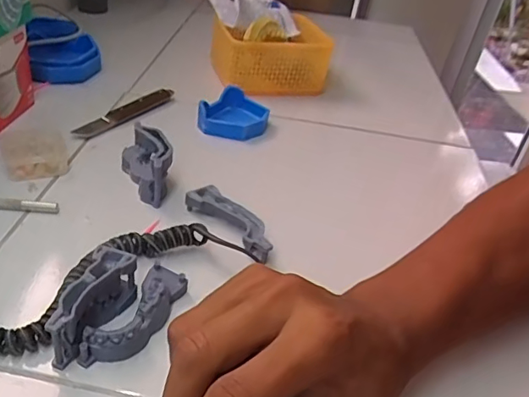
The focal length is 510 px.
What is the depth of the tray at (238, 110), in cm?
56.0
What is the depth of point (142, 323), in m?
0.310
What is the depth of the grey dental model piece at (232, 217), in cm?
40.6
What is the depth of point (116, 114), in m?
0.547
